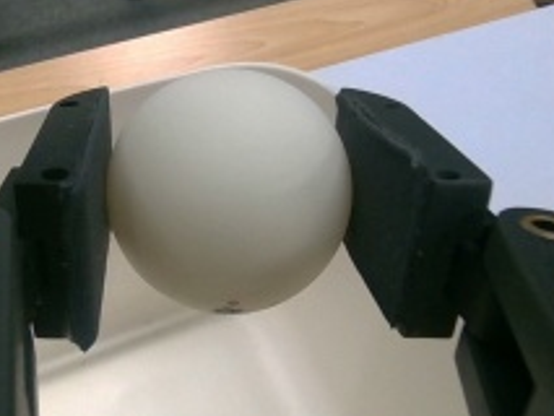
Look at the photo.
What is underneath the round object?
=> A pale, rimmed container
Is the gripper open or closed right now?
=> Closed around an object
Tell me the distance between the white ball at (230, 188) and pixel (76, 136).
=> ~1.1 inches.
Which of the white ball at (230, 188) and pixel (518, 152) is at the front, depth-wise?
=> The white ball at (230, 188).
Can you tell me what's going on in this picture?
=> A black two-fingered gripper has a smooth, off-white ball between its fingers. Below it is a pale container with a raised rim, and a wooden surface and a pale bluish-white area are visible behind.
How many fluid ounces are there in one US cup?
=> There are 8 US fluid ounces in one US cup.
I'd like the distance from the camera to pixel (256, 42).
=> ~17.4 inches.
